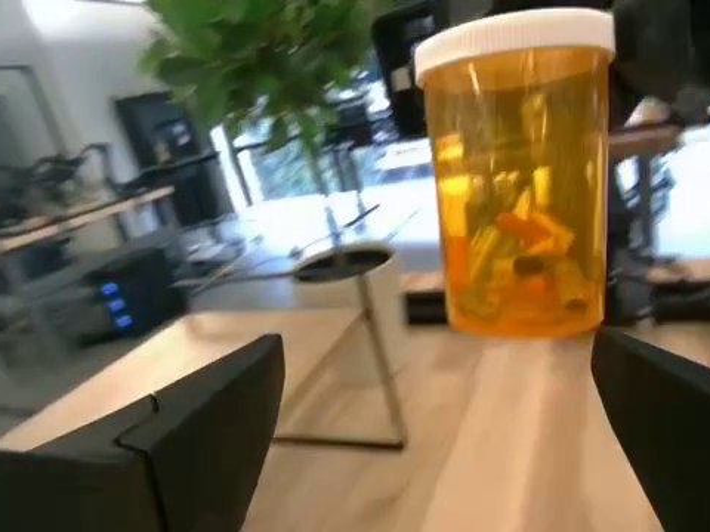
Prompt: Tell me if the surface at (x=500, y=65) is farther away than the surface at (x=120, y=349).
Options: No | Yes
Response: No

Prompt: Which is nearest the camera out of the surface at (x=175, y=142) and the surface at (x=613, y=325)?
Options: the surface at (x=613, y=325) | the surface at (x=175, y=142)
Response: the surface at (x=613, y=325)

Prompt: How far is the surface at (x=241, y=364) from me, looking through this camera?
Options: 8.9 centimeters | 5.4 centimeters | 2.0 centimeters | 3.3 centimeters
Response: 8.9 centimeters

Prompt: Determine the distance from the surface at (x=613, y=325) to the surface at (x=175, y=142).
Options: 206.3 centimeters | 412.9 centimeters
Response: 412.9 centimeters

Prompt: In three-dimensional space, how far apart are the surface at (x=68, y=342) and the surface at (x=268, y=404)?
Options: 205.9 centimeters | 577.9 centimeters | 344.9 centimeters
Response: 344.9 centimeters

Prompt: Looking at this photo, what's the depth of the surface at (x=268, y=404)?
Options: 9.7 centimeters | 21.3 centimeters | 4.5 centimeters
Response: 9.7 centimeters

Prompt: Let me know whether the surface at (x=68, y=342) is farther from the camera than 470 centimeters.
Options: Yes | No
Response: No

